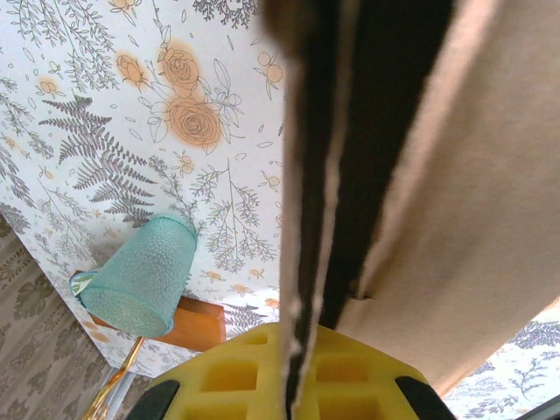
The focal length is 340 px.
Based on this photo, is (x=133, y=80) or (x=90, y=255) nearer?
(x=133, y=80)

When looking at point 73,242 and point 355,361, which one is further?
point 73,242

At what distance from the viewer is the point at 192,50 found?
22.5cm

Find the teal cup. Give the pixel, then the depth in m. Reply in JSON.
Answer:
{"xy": [140, 271], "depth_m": 0.281}

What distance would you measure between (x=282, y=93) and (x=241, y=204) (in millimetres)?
115

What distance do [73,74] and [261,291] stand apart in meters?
0.279

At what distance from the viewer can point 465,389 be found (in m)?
0.454

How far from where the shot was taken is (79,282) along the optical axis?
376 mm

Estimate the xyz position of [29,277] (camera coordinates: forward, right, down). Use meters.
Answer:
(0.492, -0.369, 0.099)

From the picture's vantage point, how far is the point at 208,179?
0.299 metres

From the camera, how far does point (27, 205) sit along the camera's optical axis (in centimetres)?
38.6

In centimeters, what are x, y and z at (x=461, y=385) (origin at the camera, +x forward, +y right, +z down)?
(44.9, 23.8, 23.3)

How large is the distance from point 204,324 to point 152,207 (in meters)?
0.190

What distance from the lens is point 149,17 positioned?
21.6 cm

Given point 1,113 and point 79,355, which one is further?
point 79,355

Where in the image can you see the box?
(437, 175)

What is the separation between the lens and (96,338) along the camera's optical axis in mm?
630

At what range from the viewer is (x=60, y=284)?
0.508m

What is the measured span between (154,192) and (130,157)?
0.040m
